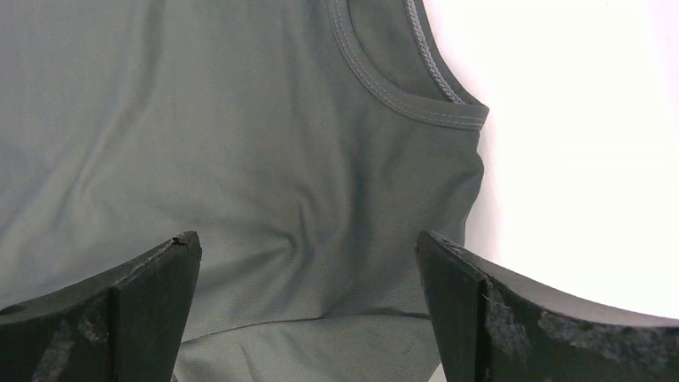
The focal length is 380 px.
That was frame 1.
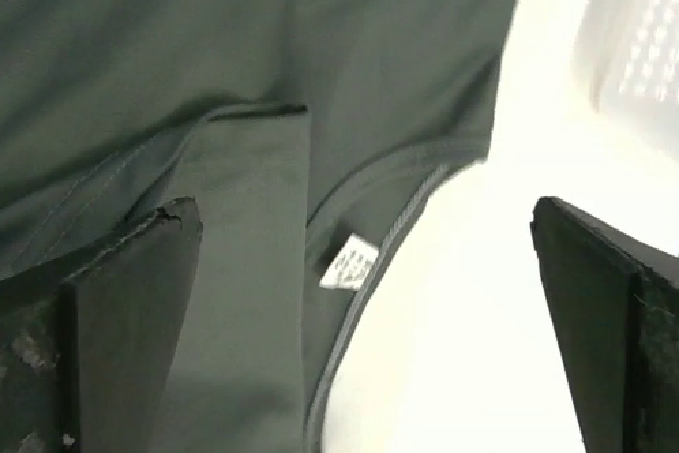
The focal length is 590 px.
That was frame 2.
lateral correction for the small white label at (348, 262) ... left 0.8 cm
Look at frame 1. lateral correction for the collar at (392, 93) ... right
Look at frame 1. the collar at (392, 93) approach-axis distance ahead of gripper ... 10.6 cm
